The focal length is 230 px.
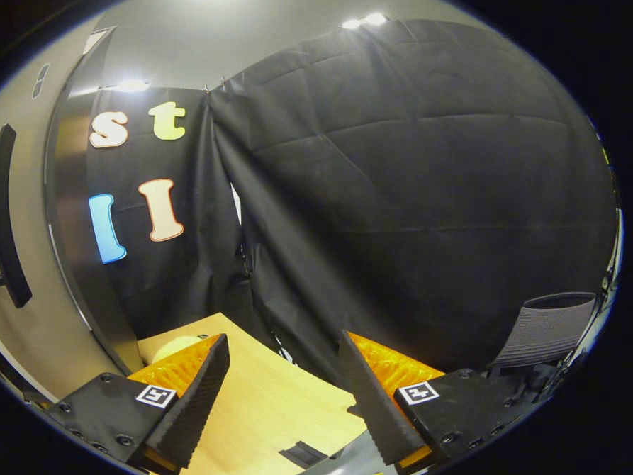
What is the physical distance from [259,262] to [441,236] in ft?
2.431

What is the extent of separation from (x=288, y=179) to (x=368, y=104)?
40.5 centimetres

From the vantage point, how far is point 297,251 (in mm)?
815

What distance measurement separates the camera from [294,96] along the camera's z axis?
68.7cm

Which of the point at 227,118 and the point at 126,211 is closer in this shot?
the point at 126,211

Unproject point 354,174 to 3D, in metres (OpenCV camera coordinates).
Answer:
(0.117, -0.211, 0.637)

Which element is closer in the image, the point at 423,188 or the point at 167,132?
the point at 423,188

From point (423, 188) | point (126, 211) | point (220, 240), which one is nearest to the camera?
point (423, 188)

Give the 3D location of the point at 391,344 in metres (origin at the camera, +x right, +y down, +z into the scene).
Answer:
(0.272, 0.408, 0.667)

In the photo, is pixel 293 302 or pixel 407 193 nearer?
pixel 407 193

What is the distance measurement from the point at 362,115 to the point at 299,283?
680mm

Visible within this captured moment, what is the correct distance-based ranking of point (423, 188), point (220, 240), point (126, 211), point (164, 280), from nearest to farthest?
point (423, 188)
point (126, 211)
point (164, 280)
point (220, 240)

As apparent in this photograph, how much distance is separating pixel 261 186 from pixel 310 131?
1.094 ft

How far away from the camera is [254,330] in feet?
3.150

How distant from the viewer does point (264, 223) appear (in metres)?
0.878

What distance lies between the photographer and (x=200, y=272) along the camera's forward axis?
95.1 cm

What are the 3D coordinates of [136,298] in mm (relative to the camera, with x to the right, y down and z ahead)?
(-700, 274, 648)

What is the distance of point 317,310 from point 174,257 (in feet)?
2.156

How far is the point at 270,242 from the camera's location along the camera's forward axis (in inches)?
34.43

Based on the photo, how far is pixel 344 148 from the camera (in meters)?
0.633

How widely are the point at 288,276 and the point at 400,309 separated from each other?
0.444m

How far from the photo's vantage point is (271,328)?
0.936 meters

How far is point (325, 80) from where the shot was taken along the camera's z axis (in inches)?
23.77
